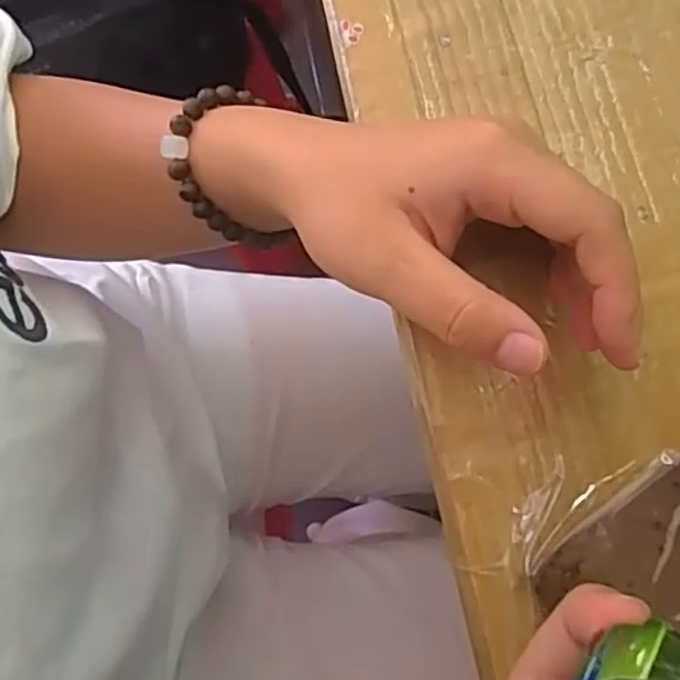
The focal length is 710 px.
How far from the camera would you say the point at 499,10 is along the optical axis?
0.28 metres

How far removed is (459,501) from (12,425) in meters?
0.14

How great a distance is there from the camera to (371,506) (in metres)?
0.76

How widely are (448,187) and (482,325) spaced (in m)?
0.04

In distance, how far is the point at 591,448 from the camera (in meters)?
0.24

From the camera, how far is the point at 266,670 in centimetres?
42.5

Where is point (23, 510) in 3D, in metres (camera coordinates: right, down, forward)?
(-0.093, 0.050, 0.234)

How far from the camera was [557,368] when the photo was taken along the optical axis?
0.815 feet

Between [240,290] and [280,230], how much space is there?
0.20 meters

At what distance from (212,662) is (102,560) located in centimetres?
17.0

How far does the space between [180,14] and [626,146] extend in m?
0.45

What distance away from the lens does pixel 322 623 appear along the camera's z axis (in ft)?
1.43

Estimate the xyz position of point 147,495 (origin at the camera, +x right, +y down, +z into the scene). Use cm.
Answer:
(-8.4, 6.8, 34.4)

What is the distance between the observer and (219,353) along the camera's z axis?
0.46 metres

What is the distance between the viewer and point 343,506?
2.559 feet

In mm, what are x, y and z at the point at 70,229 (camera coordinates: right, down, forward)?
(-121, -53, 342)

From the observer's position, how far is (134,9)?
59.8 cm
